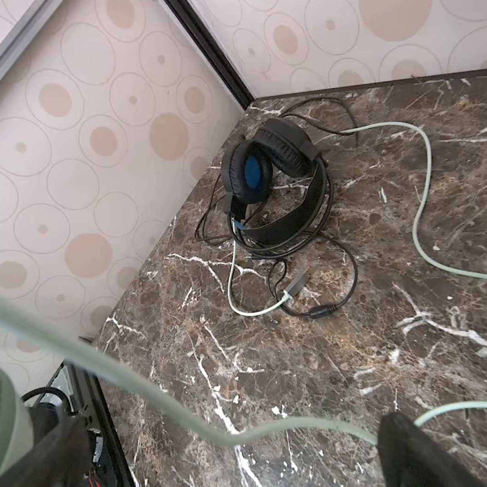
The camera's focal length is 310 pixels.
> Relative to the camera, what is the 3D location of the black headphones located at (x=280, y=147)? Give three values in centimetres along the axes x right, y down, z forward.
[6.9, -15.2, 47.8]
